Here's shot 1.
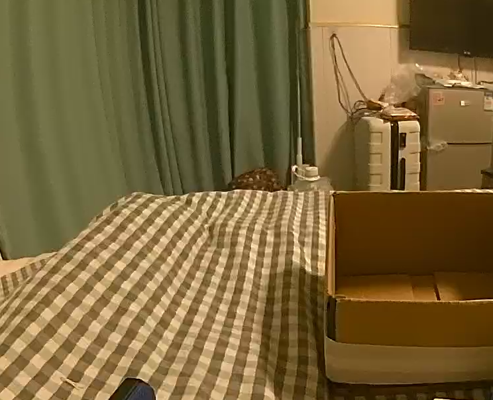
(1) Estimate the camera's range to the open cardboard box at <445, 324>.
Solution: 0.9 ft
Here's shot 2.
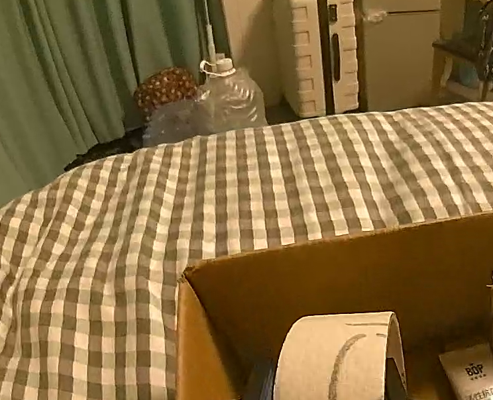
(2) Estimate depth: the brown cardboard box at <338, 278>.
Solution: 0.5 ft
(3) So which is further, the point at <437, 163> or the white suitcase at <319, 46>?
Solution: the white suitcase at <319, 46>
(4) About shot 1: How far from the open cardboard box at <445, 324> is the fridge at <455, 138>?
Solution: 6.4 ft
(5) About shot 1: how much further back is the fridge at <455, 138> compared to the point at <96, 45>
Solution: 1.3 ft
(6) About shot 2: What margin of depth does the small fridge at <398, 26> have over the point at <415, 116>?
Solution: 4.1 ft
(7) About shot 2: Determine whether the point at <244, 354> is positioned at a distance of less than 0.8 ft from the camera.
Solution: yes
